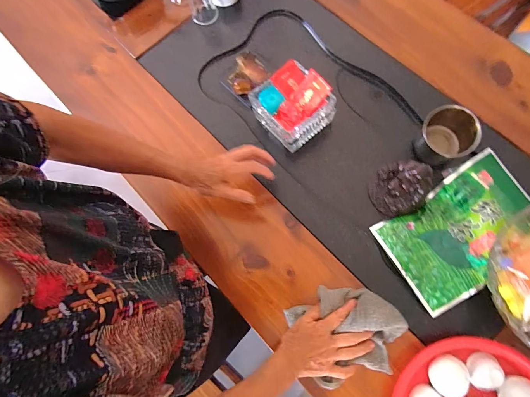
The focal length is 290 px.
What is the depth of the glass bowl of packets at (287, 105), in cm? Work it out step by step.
Opposite edges: (265, 129), (324, 79)
Real span ≈ 15.1 cm
Span in the image = √((324 − 265)² + (129 − 79)²) = 77 px
Depth = focal length × real span / span in the image = 290 × 15.1 / 77 = 56.9 cm
